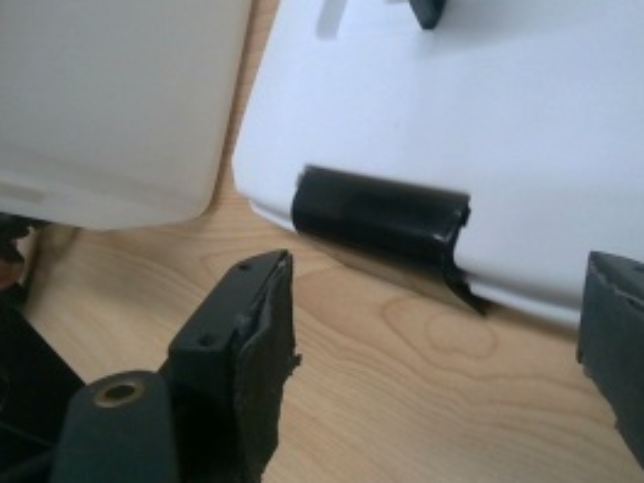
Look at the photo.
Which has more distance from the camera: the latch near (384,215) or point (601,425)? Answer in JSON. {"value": "latch near (384,215)"}
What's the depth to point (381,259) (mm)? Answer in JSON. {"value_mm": 149}
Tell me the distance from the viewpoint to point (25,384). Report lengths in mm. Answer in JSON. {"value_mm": 578}
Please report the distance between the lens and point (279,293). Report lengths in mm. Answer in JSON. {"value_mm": 92}
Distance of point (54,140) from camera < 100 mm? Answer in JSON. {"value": false}
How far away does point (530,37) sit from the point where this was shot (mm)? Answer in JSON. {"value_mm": 123}
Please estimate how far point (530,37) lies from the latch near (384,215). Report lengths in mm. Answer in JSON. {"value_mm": 57}
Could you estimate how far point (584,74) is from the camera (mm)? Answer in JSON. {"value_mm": 111}
